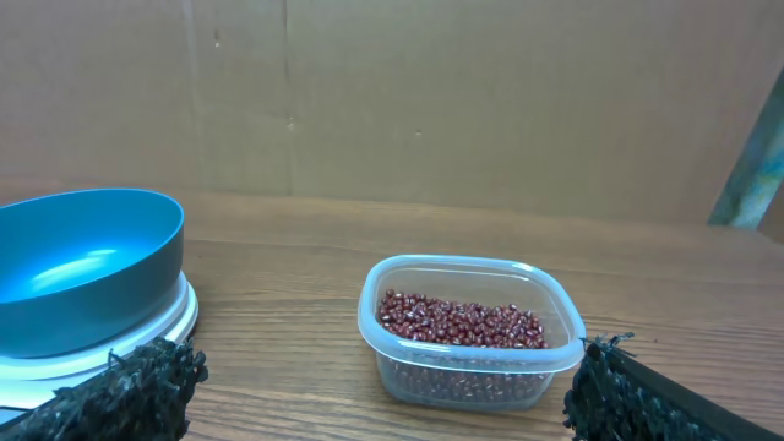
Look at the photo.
approach-axis distance from the jaw tips to the teal bowl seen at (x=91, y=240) (centimeters): 25.0
lateral correction for the teal bowl: left
